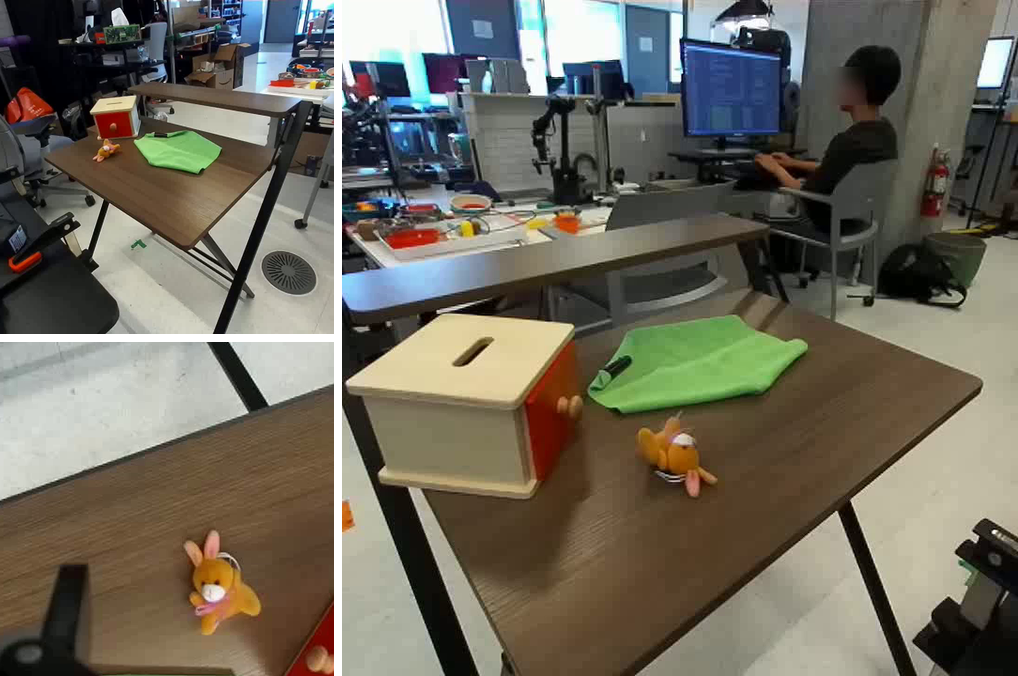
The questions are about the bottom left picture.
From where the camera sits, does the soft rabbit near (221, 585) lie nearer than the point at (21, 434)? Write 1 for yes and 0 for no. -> 1
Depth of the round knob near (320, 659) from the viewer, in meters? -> about 0.612 meters
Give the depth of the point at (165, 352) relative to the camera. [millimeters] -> about 1283 millimeters
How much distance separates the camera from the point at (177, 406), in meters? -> about 1.323 meters
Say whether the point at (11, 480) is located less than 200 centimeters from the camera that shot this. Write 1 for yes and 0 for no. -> 1
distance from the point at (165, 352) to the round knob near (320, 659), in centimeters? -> about 82.2 centimeters
